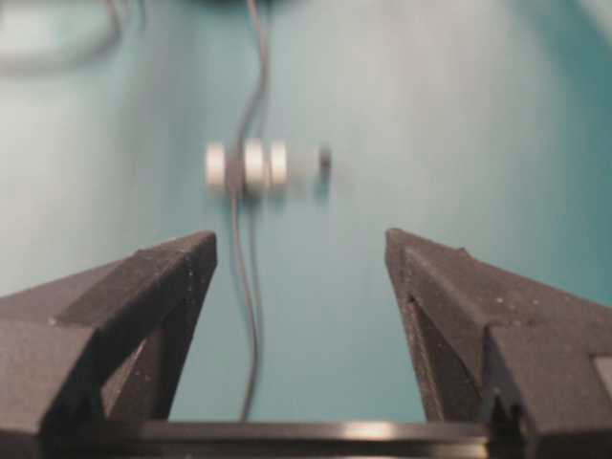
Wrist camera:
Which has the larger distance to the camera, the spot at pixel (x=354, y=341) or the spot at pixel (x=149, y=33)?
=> the spot at pixel (x=149, y=33)
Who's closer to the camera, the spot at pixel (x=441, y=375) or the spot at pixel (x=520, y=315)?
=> the spot at pixel (x=520, y=315)
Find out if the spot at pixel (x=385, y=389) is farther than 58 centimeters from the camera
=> no
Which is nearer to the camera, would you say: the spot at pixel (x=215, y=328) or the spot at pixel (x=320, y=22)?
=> the spot at pixel (x=215, y=328)
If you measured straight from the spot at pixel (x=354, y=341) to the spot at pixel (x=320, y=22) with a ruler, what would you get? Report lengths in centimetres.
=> 36.6 centimeters
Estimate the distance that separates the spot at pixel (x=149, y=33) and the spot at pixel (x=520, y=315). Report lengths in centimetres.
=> 61.1 centimeters
